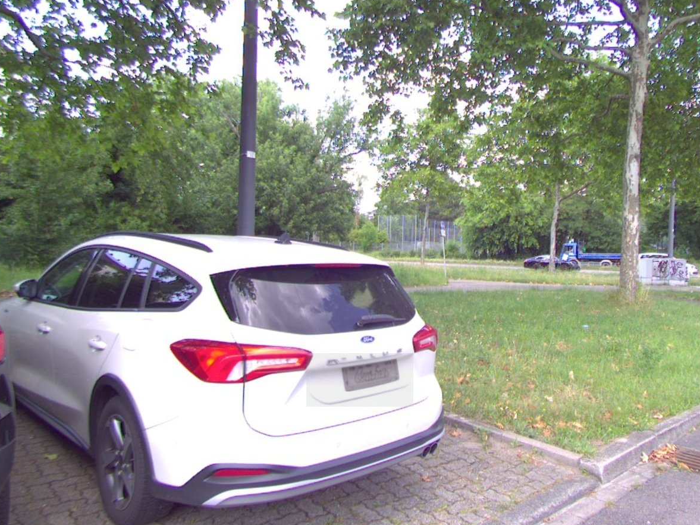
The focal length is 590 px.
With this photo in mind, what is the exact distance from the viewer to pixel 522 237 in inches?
2470

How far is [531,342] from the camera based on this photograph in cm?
795

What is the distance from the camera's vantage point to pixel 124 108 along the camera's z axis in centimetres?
1218

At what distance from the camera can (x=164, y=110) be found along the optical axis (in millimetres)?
12059

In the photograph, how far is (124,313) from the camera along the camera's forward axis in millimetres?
3432

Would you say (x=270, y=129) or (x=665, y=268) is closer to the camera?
(x=270, y=129)

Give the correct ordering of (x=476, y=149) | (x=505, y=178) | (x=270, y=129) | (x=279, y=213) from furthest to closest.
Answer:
1. (x=476, y=149)
2. (x=505, y=178)
3. (x=270, y=129)
4. (x=279, y=213)

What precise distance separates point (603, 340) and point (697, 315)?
4.64 meters

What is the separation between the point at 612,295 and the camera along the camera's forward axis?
13.0m

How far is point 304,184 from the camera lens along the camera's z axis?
85.0 ft

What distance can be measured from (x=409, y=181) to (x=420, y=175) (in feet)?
5.70

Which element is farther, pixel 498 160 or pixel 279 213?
pixel 498 160

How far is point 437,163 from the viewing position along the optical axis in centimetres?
4374

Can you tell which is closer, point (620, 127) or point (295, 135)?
point (620, 127)

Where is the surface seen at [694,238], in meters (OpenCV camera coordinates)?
(39.24, -2.66, 64.46)

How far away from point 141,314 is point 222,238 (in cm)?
65

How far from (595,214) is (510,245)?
9568 mm

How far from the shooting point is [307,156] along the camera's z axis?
27.4 meters

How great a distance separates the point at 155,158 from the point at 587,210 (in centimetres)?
5336

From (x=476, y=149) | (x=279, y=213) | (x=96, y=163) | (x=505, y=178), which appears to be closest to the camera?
(x=96, y=163)

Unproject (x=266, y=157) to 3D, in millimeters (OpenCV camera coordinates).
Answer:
(-3677, -4486, 26575)

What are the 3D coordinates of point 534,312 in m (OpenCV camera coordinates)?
(3.32, 0.87, 10.40)

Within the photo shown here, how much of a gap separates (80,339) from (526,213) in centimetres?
6598
